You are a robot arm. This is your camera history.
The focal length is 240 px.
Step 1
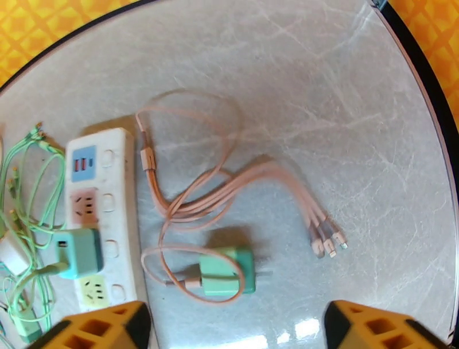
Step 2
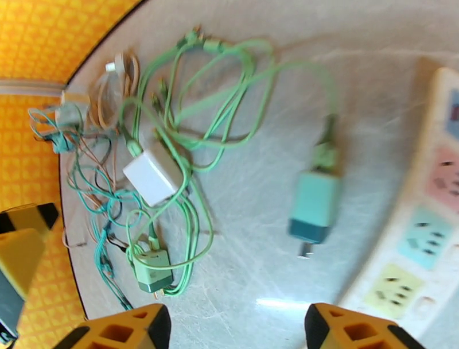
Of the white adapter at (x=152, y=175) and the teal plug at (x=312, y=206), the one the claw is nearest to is the teal plug.
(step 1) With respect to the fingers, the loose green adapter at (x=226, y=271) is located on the left.
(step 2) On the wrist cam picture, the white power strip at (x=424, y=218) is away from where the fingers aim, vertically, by 0.6 in up.
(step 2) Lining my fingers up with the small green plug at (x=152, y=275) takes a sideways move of 4.0 in to the left.
